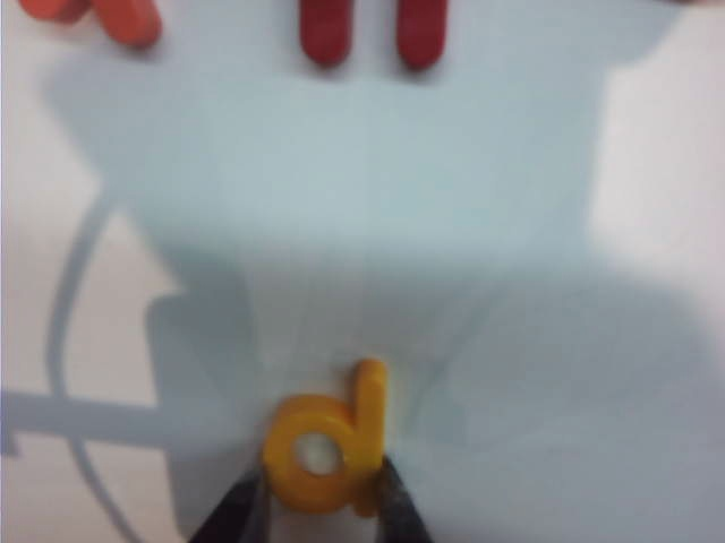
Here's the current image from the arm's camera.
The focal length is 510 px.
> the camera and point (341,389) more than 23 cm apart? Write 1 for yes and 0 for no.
0
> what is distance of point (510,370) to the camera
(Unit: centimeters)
About 9.2 cm
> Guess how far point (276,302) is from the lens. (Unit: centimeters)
About 9.4 cm
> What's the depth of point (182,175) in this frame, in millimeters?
About 88 mm
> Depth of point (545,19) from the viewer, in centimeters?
About 7.2 cm
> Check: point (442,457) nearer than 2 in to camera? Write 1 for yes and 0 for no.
0
